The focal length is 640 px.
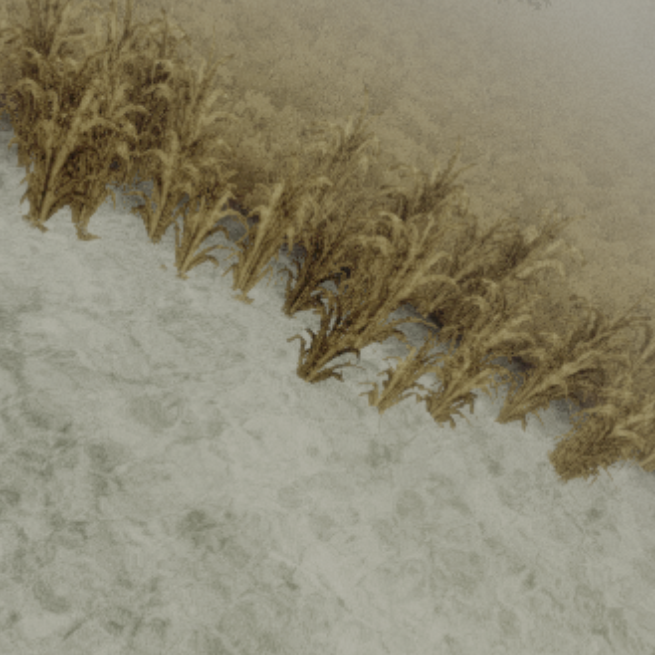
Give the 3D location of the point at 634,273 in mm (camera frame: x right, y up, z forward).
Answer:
(5177, 899, 11987)

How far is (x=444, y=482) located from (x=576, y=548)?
58.6 inches

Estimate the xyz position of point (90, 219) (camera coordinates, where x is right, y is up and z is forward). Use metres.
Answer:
(-2.64, 1.18, 6.76)

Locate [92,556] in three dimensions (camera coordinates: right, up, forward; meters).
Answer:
(-1.66, -1.61, 4.23)

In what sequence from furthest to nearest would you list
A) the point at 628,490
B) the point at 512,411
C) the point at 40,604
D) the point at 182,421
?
1. the point at 628,490
2. the point at 512,411
3. the point at 182,421
4. the point at 40,604

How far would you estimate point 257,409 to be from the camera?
19.7 ft

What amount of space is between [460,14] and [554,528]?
2484 centimetres

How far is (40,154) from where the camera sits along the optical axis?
557cm

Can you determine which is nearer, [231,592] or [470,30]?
[231,592]

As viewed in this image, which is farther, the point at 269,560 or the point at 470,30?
the point at 470,30

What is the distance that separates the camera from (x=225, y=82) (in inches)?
409

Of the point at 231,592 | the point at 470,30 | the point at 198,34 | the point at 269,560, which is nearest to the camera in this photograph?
the point at 231,592

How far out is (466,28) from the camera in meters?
24.6

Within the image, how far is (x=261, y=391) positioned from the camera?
6.19 metres

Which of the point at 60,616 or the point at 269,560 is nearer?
the point at 60,616

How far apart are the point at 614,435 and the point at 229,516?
157 inches

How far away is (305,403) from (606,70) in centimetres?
3190

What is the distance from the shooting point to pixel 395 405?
702cm

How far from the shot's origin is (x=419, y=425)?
22.8 feet

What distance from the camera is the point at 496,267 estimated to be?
23.9ft

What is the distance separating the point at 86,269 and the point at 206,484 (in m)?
2.58

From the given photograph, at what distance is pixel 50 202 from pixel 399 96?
10.0 metres
